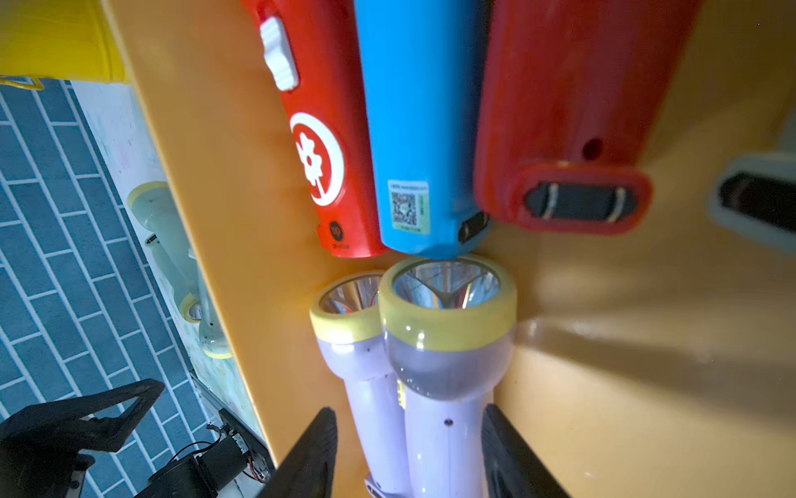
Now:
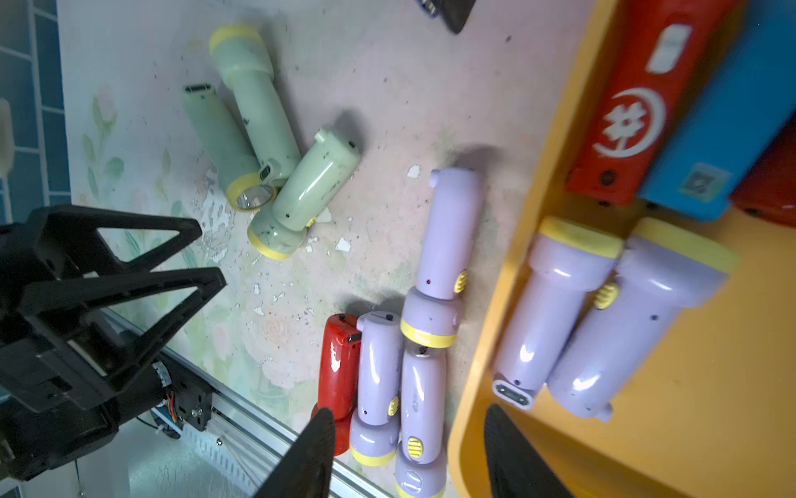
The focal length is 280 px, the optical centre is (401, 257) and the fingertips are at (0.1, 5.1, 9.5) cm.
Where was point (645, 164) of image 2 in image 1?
[370, 198]
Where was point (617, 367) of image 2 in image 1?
[443, 485]
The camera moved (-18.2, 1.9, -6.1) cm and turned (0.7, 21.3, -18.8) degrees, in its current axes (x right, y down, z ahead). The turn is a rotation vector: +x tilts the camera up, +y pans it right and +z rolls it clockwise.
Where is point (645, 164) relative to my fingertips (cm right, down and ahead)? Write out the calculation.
Same point in image 1: (370, 198)
Lens distortion: small
Without the rotation = (370, 198) rotated by (-0.7, -21.3, 18.8) degrees = (281, 170)
Disparity in x = 281 - 645 = -364 px
Pixels from centre = 281 - 401 = -120 px
Depth = (focal length * move right - pixels from centre * move ahead) / disparity = (280 * (-18.2) - (-120) * (-6.1)) / (-364) = (-5096 - 732) / (-364) = -5828 / (-364) = 16.0 cm
Right of the camera ≈ 14.0 cm
Down from the camera ≈ -5.0 cm
Offset = (right, down, depth) - fingertips = (14.0, -5.0, 16.0) - (0.1, 5.1, 9.5) = (13.9, -10.1, 6.5) cm
Would the fingertips close on that exact spot? no
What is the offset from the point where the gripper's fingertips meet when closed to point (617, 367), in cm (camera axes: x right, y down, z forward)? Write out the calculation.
Same point in image 1: (443, 485)
Lens distortion: small
Without the rotation = (443, 485) rotated by (-0.7, -21.3, 18.8) degrees = (256, 490)
Disparity in x = 256 - 617 = -361 px
Pixels from centre = 256 - 401 = -145 px
Depth = (focal length * move right - pixels from centre * move ahead) / disparity = (280 * (-18.2) - (-145) * (-6.1)) / (-361) = (-5096 - 884.5) / (-361) = -5980.5 / (-361) = 16.6 cm
Right of the camera ≈ 12.8 cm
Down from the camera ≈ 6.1 cm
Offset = (right, down, depth) - fingertips = (12.8, 6.1, 16.6) - (0.1, 5.1, 9.5) = (12.7, 1.0, 7.1) cm
Would the fingertips close on that exact spot? no
